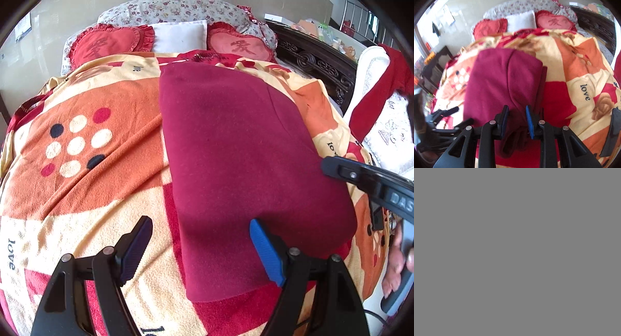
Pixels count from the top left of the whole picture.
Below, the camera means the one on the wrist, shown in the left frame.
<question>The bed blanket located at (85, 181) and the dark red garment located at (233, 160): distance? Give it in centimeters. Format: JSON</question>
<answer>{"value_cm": 18.3}</answer>
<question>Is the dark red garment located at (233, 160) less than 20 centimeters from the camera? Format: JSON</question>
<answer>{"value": true}</answer>
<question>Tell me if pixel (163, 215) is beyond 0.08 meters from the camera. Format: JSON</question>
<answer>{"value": true}</answer>
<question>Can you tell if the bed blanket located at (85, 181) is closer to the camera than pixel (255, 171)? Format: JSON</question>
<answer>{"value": false}</answer>
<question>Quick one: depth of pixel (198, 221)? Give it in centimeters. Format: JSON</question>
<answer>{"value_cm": 12.1}</answer>
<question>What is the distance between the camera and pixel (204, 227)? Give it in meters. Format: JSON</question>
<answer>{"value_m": 0.119}</answer>
